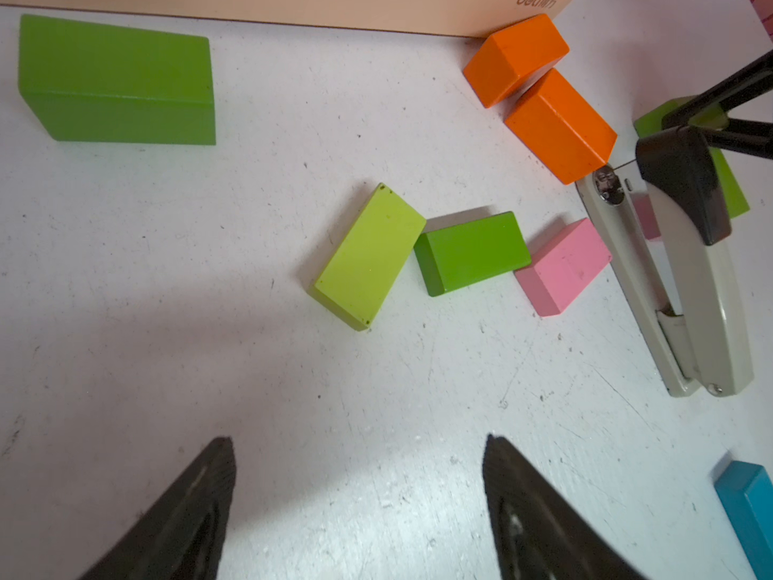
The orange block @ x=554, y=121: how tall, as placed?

It's 0.028 m tall.

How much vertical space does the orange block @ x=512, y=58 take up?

It stands 0.029 m high.

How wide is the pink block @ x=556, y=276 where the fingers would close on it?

It measures about 0.031 m.

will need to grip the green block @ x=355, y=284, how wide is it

My estimate is 0.028 m.

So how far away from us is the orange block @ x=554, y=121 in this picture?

0.214 m from the camera.

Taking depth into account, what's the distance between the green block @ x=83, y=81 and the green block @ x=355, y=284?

The distance is about 0.119 m.

